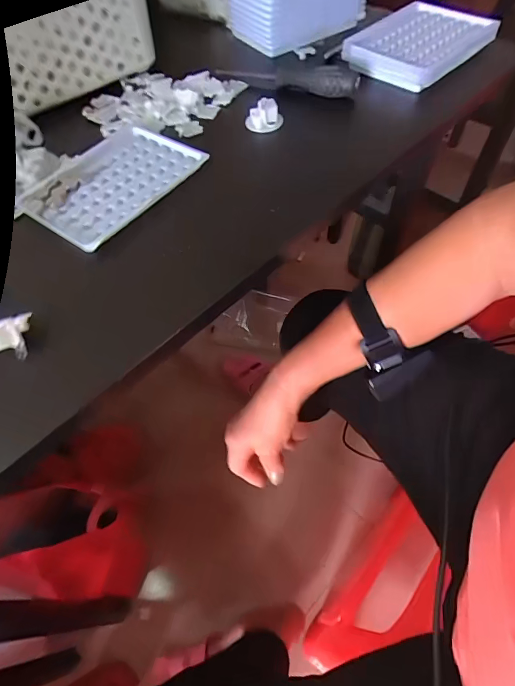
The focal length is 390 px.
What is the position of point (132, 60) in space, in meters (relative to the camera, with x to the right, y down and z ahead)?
(-0.127, -0.288, 0.402)

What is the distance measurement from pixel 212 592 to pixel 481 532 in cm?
89.9

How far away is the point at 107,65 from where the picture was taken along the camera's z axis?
0.390 metres

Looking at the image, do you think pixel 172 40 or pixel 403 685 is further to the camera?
pixel 172 40

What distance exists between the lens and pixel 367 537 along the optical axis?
82.5 centimetres

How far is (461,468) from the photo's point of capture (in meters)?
0.389

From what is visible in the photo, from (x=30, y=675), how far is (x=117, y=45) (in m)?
0.886

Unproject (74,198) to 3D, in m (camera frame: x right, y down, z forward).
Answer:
(-0.144, -0.114, 0.311)

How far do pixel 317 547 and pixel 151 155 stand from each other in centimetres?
97.4

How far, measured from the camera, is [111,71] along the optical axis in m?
0.395

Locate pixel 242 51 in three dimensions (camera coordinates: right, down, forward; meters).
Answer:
(-0.018, -0.337, 0.456)

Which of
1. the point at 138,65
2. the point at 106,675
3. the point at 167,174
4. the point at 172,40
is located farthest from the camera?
the point at 106,675

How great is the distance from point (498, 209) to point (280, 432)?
0.270 meters

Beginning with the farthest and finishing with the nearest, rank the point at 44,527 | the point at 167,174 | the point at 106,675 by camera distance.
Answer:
1. the point at 44,527
2. the point at 106,675
3. the point at 167,174

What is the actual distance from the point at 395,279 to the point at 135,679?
0.873m

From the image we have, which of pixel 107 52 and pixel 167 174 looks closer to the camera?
pixel 167 174

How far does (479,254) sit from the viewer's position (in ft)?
1.001

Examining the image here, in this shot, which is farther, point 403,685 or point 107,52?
point 107,52

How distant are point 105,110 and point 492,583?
49.1cm

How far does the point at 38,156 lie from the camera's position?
1.077 ft

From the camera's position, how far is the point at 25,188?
12.44 inches

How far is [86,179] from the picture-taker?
1.048 feet

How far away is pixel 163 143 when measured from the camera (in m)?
0.343
